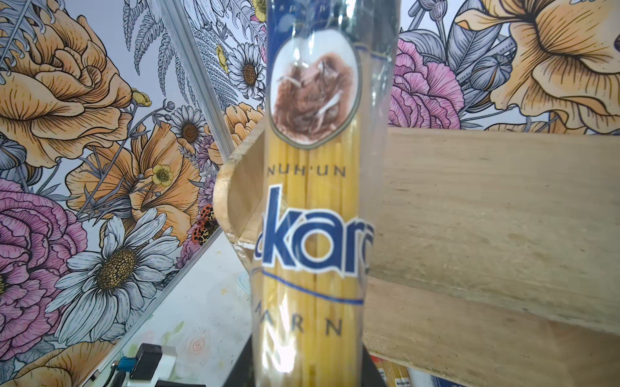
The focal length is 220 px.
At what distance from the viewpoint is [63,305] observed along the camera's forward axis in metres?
0.487

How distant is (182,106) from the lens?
612mm

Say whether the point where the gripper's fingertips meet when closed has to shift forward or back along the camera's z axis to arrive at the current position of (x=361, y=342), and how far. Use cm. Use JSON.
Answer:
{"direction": "back", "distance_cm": 3.3}

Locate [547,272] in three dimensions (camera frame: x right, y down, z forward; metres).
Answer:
(0.165, 0.042, 0.146)

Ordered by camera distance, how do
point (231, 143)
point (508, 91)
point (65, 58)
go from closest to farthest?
point (508, 91) → point (65, 58) → point (231, 143)

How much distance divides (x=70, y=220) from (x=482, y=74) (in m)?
0.827

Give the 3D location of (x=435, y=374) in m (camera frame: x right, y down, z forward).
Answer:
(0.174, 0.211, 0.287)

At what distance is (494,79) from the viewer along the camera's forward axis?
1.142 ft

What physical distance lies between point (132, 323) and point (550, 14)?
1.061 metres

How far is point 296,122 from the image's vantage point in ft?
0.223

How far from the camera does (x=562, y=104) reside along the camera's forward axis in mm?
330

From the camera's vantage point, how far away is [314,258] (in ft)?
0.202

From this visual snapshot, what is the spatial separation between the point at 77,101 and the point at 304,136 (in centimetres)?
60.1

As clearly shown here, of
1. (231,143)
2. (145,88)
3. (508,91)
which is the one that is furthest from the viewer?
(231,143)

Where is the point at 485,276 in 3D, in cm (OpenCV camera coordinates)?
(12.5, 4.6, 14.9)

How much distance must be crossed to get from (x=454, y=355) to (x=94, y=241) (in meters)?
0.741

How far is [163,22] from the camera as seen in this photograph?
51.9cm

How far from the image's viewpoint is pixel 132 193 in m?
0.554

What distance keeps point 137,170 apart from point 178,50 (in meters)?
0.309

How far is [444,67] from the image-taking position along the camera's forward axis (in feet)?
1.208

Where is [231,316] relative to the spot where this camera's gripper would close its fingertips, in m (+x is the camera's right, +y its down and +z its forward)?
(-0.193, 0.228, 0.484)

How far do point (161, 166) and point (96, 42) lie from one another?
0.265m

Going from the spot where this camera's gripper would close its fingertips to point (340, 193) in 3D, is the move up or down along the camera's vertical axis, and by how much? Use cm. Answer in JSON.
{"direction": "up", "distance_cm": 5.3}

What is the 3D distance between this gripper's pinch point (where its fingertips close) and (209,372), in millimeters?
41

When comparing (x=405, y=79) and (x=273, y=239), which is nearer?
(x=273, y=239)

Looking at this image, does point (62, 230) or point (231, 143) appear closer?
point (62, 230)

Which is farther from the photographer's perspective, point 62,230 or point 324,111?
point 62,230
